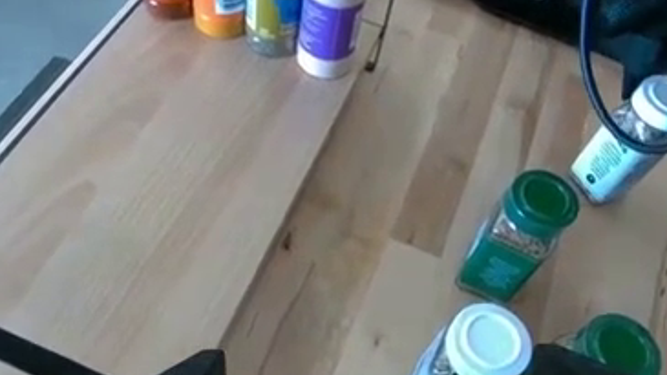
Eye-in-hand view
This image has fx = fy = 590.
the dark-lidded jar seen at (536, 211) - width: 4 centimeters
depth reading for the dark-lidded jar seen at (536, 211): 36 centimeters
